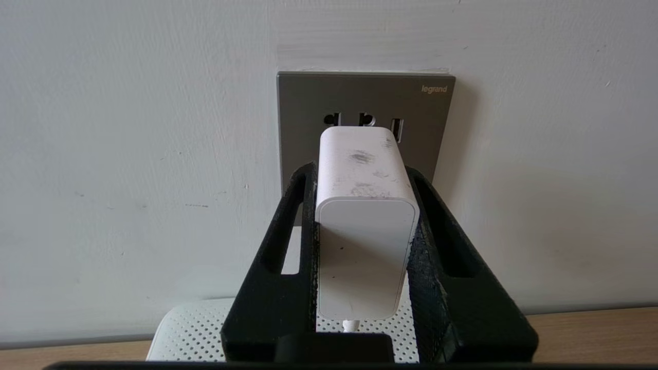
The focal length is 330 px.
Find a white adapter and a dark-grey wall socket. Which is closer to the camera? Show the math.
White adapter: at (365, 231), depth ≈ 10.0 cm
Dark-grey wall socket: at (308, 103), depth ≈ 16.3 cm
Compare the depths: 10.0 < 16.3
Closer to the camera: white adapter
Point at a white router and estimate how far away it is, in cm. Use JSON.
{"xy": [190, 334], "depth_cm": 21.5}
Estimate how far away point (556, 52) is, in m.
0.17
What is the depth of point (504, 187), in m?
0.21
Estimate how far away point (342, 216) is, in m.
0.10
